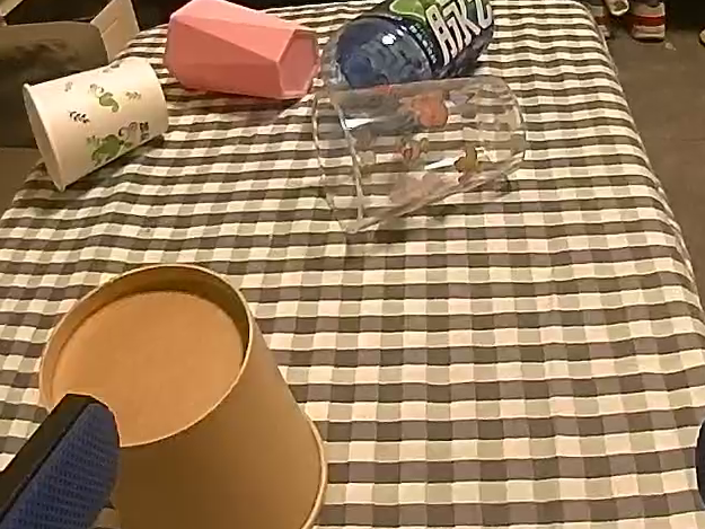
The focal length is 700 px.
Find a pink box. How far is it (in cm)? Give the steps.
Position in the image: (219, 44)
Edges: (232, 92), (249, 9)
Size in pixels = sqrt((249 - 232)^2 + (92 - 9)^2) = 85 px
True size: about 5.7 cm
Distance = focal length * true size / size in pixels = 700 * 5.7 / 85 = 46.9 cm
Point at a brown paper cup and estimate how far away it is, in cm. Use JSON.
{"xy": [219, 472], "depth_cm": 19.2}
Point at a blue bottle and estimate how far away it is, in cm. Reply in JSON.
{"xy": [432, 28], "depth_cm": 40.7}
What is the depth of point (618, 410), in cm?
26.4
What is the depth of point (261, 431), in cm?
20.4
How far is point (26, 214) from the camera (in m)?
0.390
